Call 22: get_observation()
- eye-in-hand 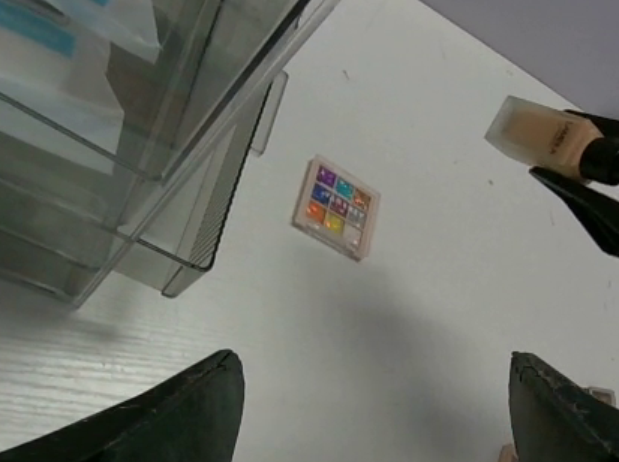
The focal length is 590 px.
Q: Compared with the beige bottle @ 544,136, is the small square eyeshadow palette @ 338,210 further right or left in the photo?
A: left
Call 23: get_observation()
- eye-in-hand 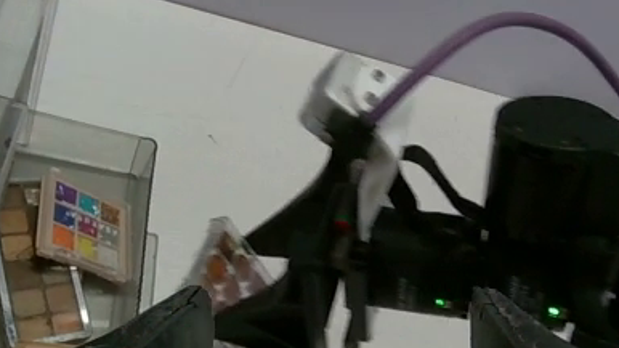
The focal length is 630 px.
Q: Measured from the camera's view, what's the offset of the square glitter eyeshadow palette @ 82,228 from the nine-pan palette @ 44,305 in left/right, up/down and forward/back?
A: 0.5 inches right; 2.1 inches up; 1.2 inches forward
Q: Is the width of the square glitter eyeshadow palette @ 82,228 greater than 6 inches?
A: no
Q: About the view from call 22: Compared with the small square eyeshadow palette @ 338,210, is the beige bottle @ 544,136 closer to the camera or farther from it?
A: closer
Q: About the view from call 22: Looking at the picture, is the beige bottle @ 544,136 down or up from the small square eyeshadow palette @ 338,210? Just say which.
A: up
